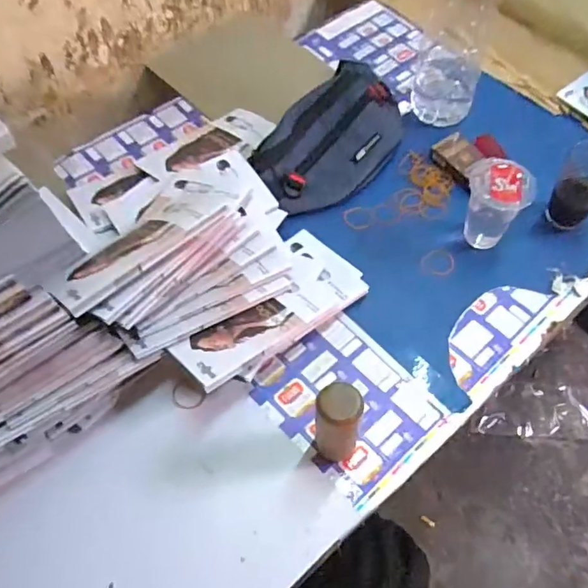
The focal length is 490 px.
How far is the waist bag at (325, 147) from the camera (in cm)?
63.0
